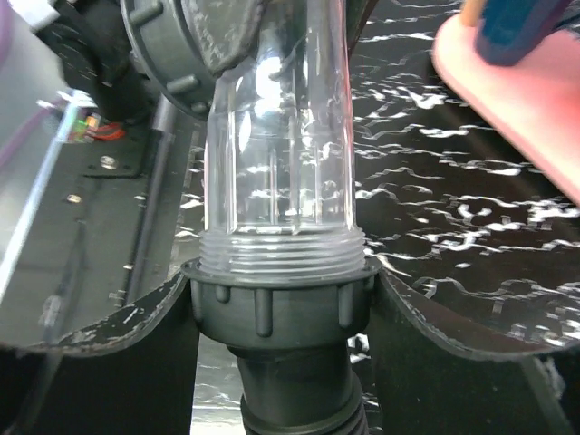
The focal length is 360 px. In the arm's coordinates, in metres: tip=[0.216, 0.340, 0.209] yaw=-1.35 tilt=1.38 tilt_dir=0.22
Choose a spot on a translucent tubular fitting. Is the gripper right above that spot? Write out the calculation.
Translucent tubular fitting: at (281, 226)
Spot straight below the gripper: (289, 267)
Gap right in the picture: about -0.003 m
Gap up in the picture: about -0.010 m (as if seen from straight overhead; perspective puts the point's pixel above the landing spot)
Picture right, in the arm's axes = (cos(yaw), sin(yaw)) = (cos(-1.35), sin(-1.35)) = (0.219, -0.976)
Picture up, in the arm's axes = (-sin(yaw), cos(yaw)) = (0.976, 0.219)
Move = gap right * picture right + gap up * picture up = -0.003 * (0.219, -0.976) + (-0.010) * (0.976, 0.219) = (-0.010, 0.001) m
Goal = tip + move = (0.216, 0.340) + (-0.010, 0.001) = (0.206, 0.341) m
Length of the move = sqrt((-0.010)^2 + 0.001^2) = 0.010 m
Lined up (within 0.02 m)? 0.010 < 0.02, so yes
